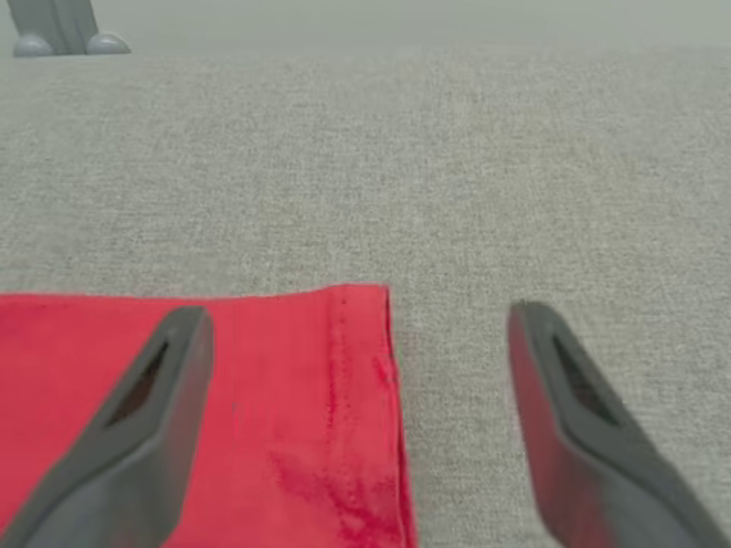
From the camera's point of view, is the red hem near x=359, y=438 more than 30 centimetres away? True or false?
false
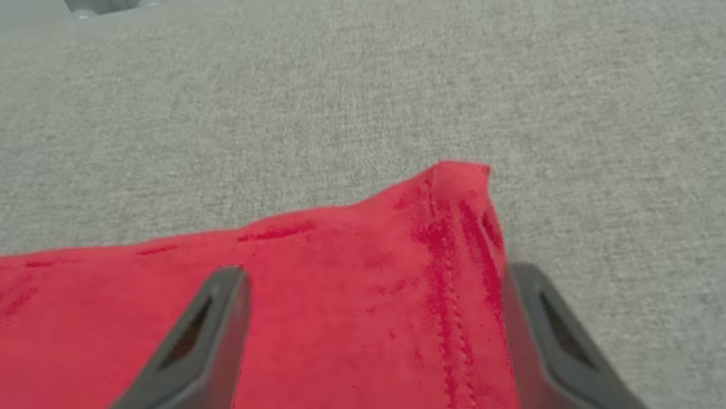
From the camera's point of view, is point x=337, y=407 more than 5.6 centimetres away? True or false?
true
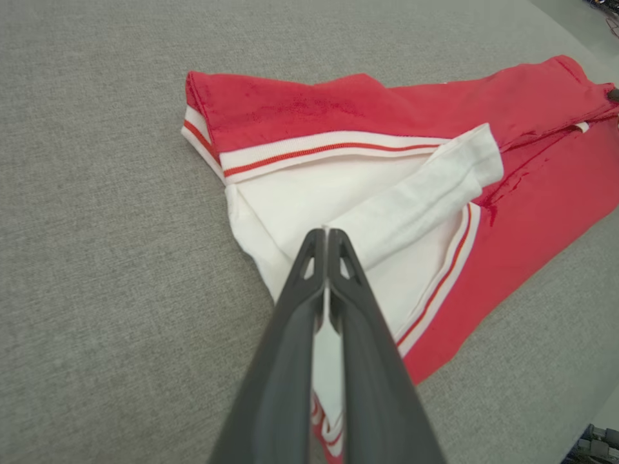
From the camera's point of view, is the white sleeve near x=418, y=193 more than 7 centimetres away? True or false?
true
